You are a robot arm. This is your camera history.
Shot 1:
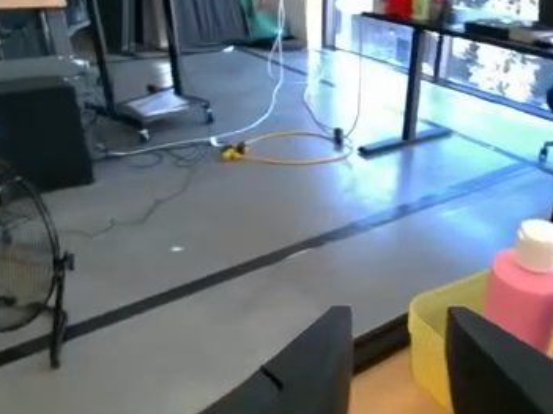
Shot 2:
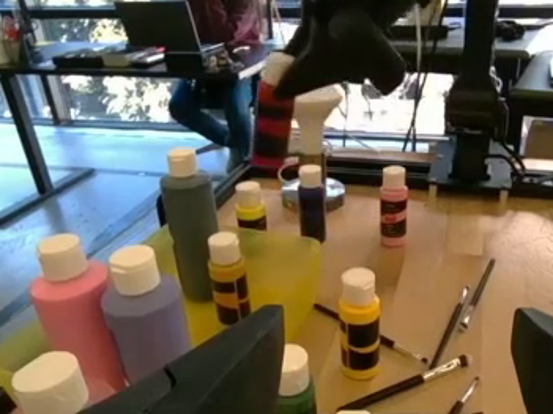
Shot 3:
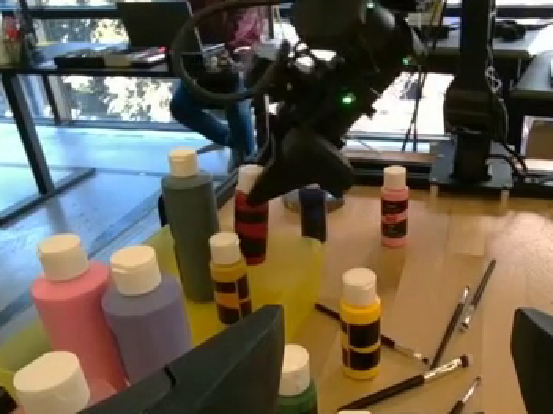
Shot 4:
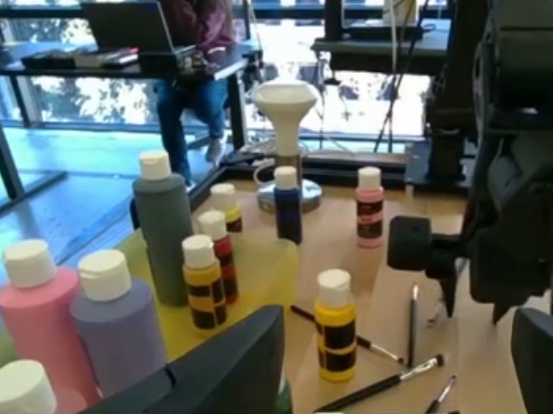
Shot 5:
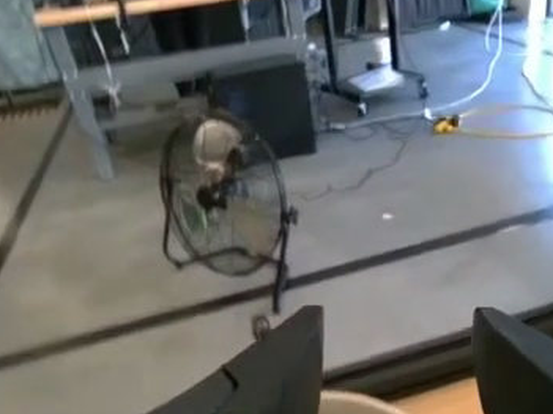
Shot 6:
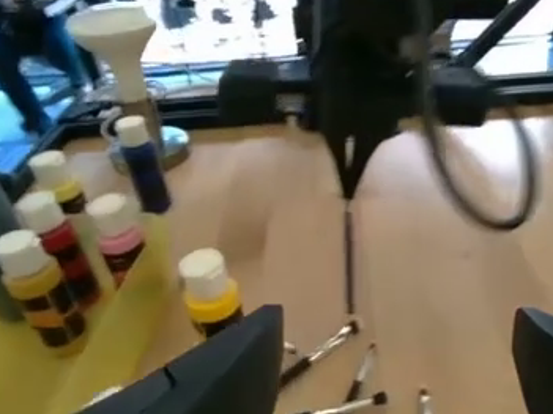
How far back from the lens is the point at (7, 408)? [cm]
38 cm
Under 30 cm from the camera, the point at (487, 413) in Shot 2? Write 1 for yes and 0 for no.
0
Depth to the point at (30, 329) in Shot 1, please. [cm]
172 cm
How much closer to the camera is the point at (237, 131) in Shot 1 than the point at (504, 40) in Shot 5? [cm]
83 cm
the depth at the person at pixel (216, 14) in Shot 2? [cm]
257 cm
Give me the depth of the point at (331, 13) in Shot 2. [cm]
41 cm
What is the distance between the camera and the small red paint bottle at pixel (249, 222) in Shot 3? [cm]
52 cm
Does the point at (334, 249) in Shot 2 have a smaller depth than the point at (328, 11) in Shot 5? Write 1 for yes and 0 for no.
1
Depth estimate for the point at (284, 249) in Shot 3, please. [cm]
56 cm
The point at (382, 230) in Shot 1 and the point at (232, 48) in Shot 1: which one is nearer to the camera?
The point at (382, 230) in Shot 1
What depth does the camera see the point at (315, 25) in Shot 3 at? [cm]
39 cm
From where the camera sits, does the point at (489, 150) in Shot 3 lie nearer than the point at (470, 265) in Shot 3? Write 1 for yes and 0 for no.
0
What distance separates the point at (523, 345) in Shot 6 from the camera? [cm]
9 cm
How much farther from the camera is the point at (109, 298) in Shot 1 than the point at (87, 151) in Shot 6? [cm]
114 cm
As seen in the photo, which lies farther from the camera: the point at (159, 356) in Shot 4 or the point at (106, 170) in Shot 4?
The point at (106, 170) in Shot 4
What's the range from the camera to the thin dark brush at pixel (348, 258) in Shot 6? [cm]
46 cm
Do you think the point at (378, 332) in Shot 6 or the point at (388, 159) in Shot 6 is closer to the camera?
The point at (378, 332) in Shot 6
